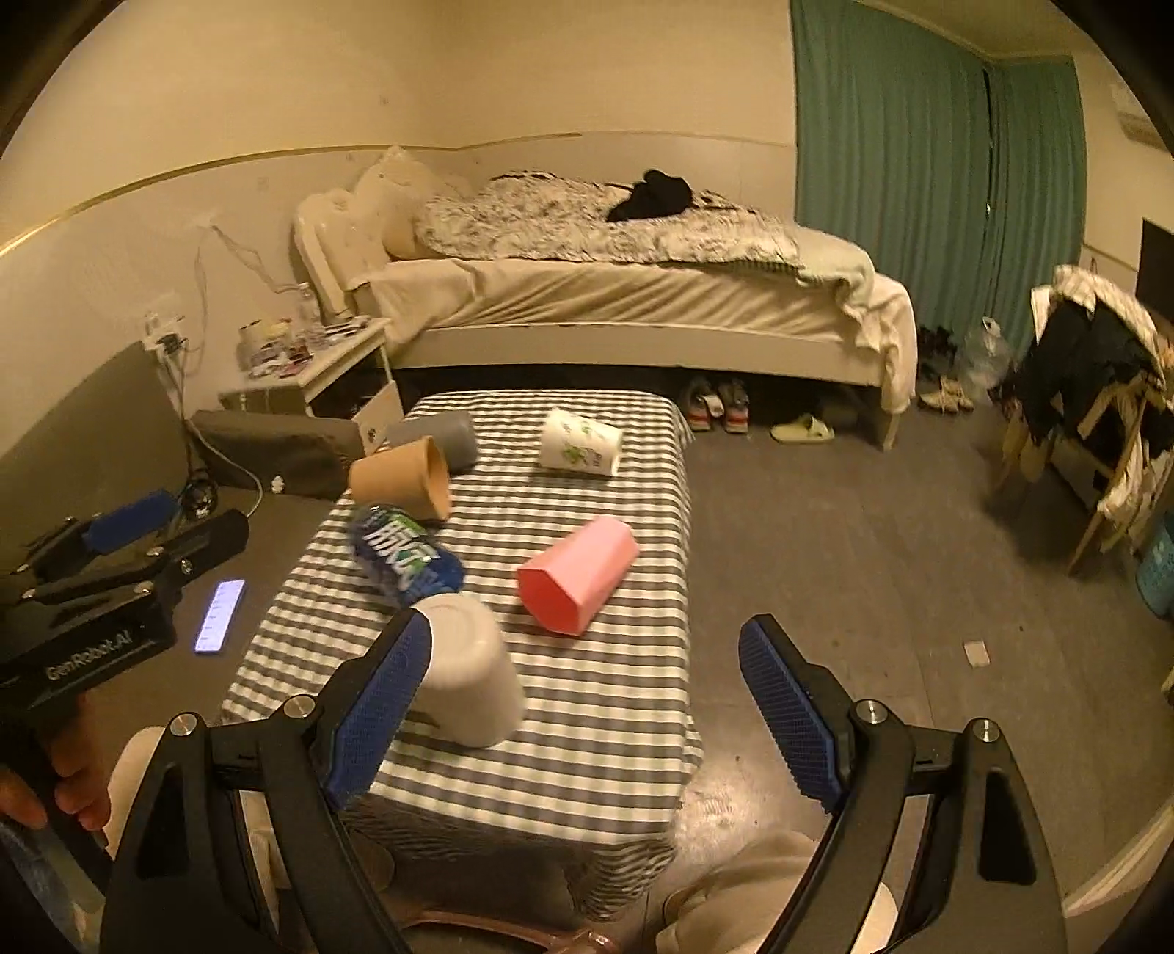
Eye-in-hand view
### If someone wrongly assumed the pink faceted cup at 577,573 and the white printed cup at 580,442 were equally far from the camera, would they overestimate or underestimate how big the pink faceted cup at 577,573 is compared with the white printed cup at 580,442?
overestimate

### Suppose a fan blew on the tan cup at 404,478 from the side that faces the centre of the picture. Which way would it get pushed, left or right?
left

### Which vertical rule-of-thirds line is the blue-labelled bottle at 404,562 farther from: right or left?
right

